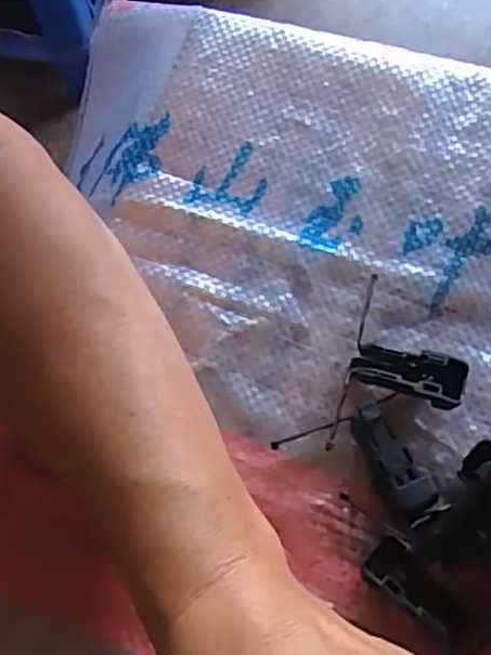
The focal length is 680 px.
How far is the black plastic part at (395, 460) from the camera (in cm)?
28.9
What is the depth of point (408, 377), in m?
0.29
